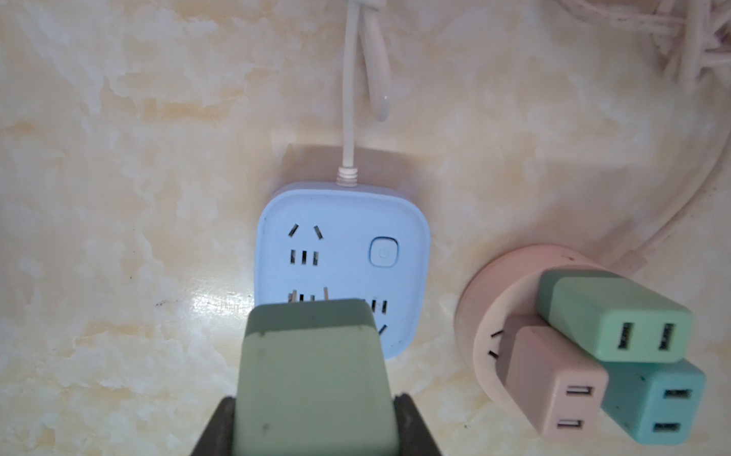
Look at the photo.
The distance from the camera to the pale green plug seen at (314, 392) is 8.6 cm.
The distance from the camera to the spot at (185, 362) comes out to 23.0 cm.
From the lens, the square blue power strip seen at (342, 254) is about 19.0 cm away.
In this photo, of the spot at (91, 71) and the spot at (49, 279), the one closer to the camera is the spot at (91, 71).
